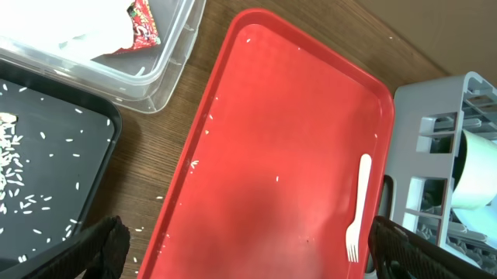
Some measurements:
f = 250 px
Seen from the camera, the red wrapper at (142, 17) lies at a depth of ten inches.
The in-plane displacement between the gripper axis and the red wrapper at (142, 17) amounts to four inches left and three inches up.
